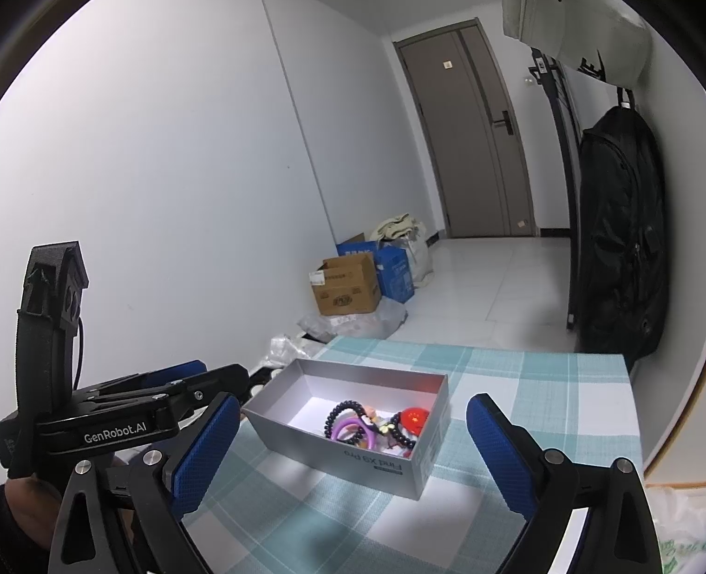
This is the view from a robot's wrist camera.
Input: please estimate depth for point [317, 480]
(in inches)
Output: 8.8 in from the camera.
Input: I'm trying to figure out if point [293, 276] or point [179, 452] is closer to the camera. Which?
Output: Point [179, 452] is in front.
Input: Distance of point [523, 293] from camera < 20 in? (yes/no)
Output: No
